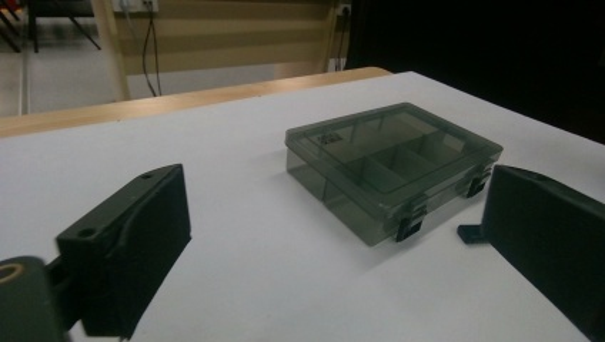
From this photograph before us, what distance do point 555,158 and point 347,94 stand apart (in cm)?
31.7

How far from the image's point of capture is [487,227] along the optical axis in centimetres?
9.6

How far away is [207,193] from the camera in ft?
0.95

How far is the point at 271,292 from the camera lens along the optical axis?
21.2 centimetres

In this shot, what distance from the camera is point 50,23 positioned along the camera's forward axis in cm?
313.3

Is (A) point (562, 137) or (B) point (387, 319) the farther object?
(A) point (562, 137)

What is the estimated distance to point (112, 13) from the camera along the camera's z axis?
4.129ft

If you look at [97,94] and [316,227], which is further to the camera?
[97,94]

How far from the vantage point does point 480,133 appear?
0.47 meters

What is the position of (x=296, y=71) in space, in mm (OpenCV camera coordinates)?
(-43, -659, 2055)

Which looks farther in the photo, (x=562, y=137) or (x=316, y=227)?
(x=562, y=137)

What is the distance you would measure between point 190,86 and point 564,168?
2.12m

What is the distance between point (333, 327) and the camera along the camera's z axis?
0.20 m

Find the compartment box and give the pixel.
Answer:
[388,167]

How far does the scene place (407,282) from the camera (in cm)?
23.1

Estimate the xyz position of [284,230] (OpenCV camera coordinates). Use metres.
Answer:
(-0.015, 0.050, 0.261)

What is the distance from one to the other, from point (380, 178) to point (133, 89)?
1639mm

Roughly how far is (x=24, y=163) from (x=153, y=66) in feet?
4.30
